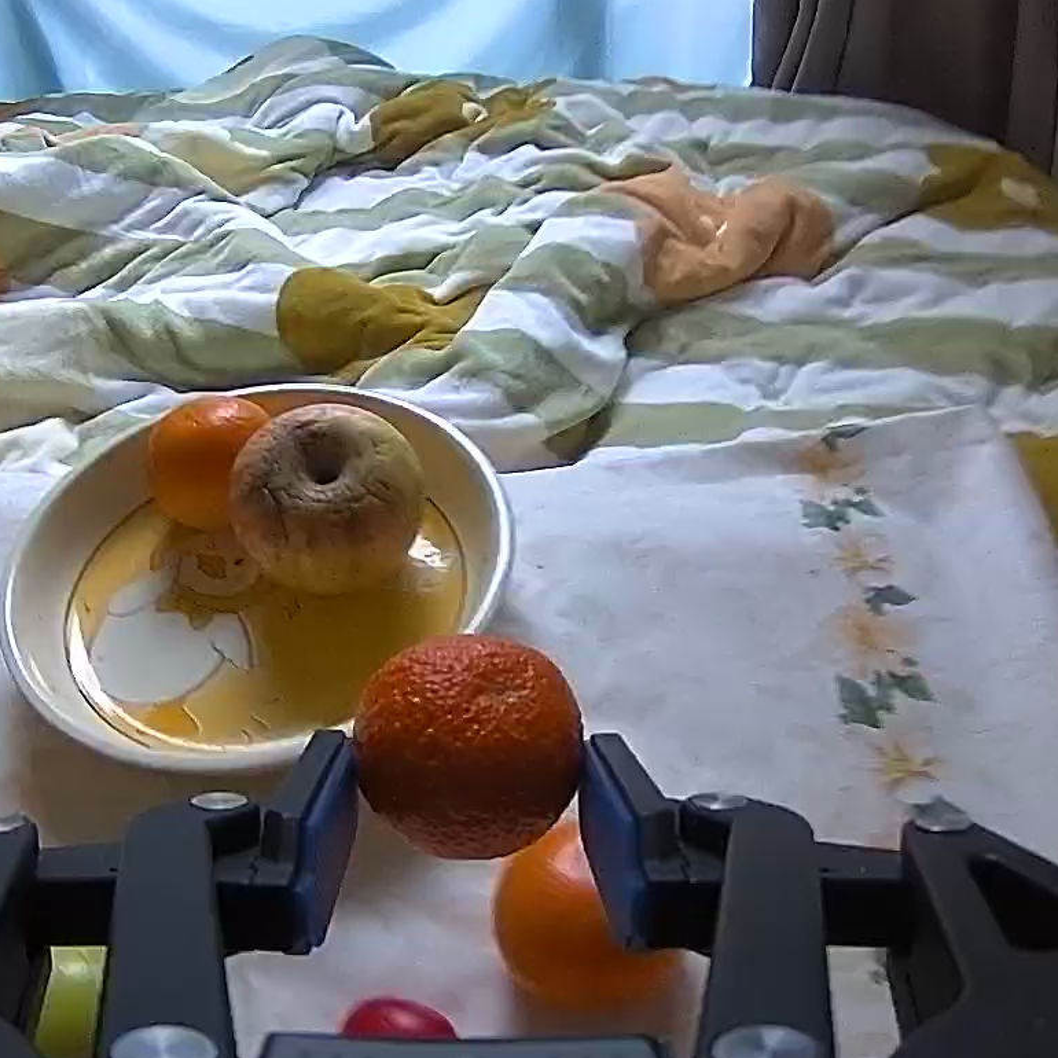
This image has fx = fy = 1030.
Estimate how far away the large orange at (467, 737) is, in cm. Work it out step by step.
Actual span ≈ 3.1 cm
Edges: (467, 635), (467, 858)
Span in pixels = 858 - 635 = 223 px
Distance = focal length · actual span / span in pixels = 1030 · 3.1 / 223 = 14.3 cm
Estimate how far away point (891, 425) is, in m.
0.435
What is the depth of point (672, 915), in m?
0.096
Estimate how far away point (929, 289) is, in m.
0.838
